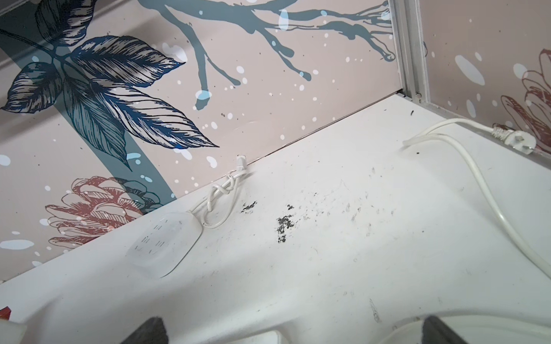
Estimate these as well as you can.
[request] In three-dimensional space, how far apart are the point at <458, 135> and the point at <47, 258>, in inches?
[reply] Roughly 34.7 inches in a straight line.
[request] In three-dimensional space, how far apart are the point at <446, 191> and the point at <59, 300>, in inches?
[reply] Roughly 23.7 inches in a straight line.
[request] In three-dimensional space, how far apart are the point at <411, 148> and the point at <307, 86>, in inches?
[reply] Roughly 10.1 inches in a straight line.
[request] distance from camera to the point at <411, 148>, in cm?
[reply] It's about 35.9 centimeters away.
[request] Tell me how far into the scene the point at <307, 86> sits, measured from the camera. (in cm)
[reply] 53.7 centimeters or so.
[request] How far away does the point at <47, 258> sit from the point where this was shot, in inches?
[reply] The depth is 25.4 inches.
